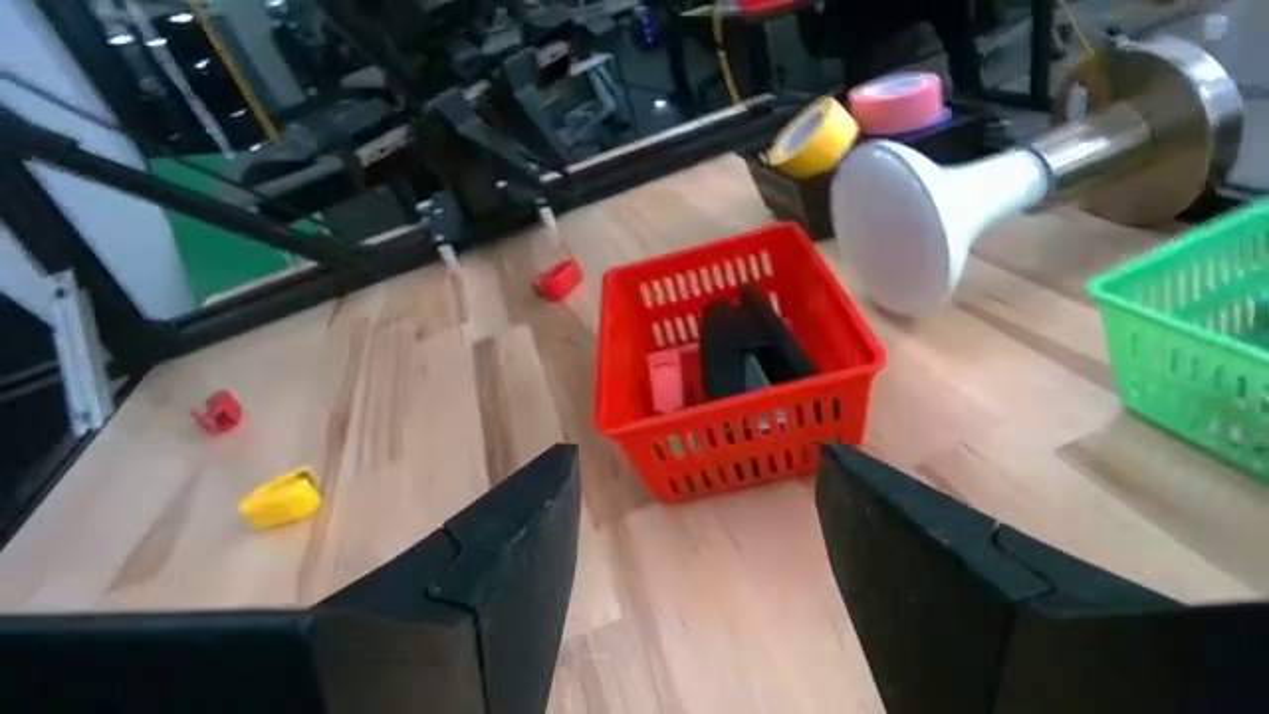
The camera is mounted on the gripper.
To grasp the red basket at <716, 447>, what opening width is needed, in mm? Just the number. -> 114
